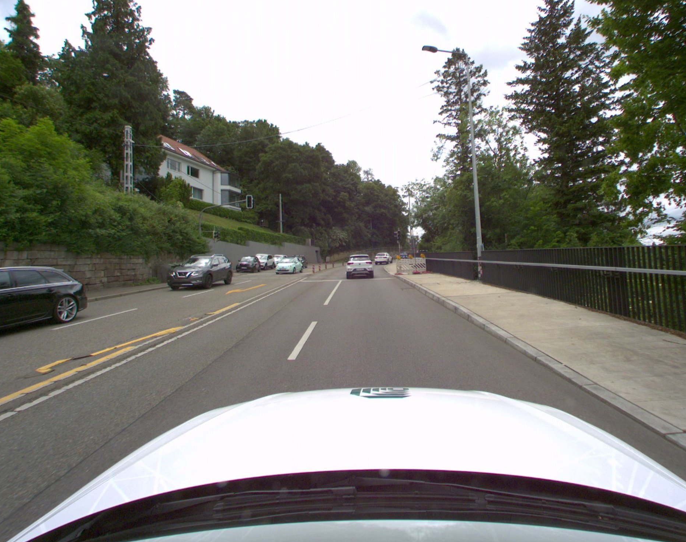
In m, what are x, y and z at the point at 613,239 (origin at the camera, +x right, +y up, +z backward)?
(14.46, 1.64, -17.77)

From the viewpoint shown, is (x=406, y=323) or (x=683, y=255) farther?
(x=406, y=323)

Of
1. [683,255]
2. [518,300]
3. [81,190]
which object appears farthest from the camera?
[81,190]

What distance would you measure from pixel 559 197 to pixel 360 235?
5641 cm

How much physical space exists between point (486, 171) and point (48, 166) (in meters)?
20.6

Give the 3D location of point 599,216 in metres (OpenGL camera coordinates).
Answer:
(14.61, 3.01, -18.98)

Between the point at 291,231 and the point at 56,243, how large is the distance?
5312 centimetres

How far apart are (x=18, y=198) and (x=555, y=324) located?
16.9 metres

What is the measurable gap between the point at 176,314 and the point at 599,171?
23.3 metres

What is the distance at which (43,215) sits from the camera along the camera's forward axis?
46.5ft

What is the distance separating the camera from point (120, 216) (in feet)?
62.4

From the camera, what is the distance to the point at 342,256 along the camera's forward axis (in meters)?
70.9

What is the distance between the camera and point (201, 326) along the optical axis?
8475 millimetres

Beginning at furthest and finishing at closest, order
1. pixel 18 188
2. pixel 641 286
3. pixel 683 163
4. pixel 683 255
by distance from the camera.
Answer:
pixel 18 188 > pixel 683 163 > pixel 641 286 > pixel 683 255

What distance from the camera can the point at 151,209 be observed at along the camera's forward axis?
23367mm

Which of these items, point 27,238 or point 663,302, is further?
point 27,238

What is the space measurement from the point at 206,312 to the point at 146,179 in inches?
1730

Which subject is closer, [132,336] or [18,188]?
[132,336]

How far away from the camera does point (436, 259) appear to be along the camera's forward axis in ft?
72.5

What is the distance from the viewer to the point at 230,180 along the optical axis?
206 feet

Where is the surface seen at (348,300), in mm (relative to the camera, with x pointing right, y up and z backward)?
(214, -985, -12265)

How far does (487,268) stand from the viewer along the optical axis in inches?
541

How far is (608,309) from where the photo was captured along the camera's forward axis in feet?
22.8
